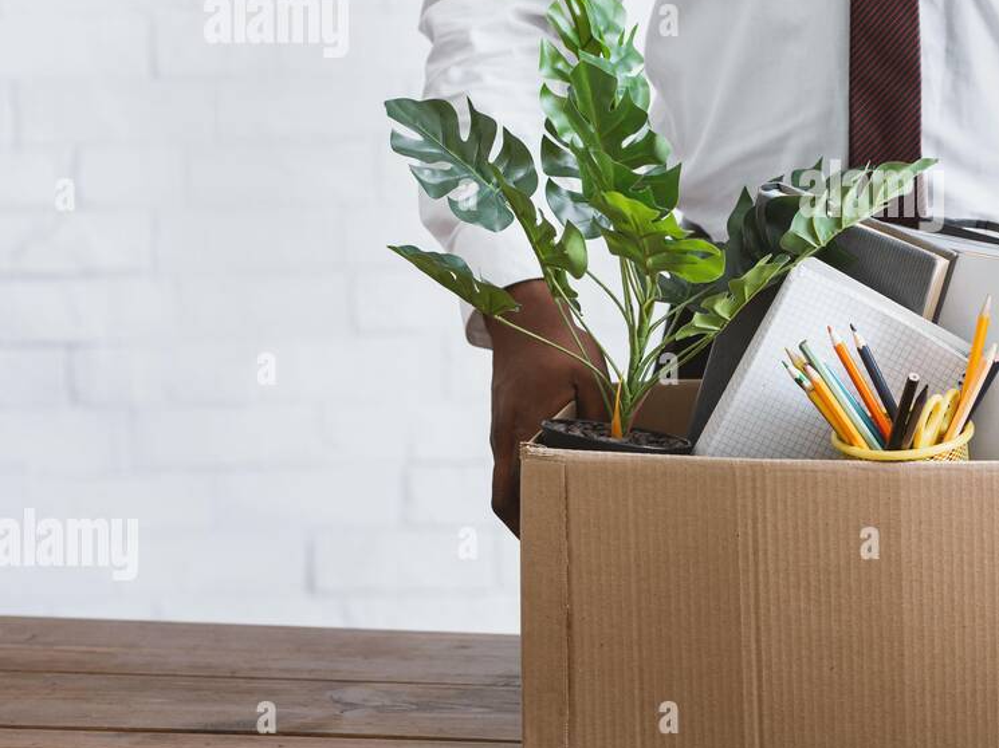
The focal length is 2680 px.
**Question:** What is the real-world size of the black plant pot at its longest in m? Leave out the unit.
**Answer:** 0.10

